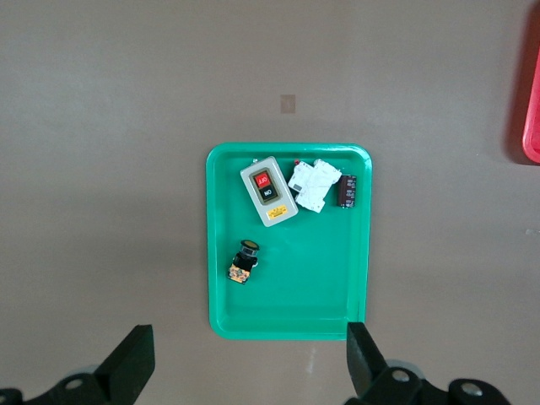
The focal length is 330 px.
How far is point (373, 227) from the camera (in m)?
0.558
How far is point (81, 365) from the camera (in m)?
0.600
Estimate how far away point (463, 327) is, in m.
0.584
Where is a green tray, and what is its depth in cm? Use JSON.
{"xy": [306, 288], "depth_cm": 57.3}
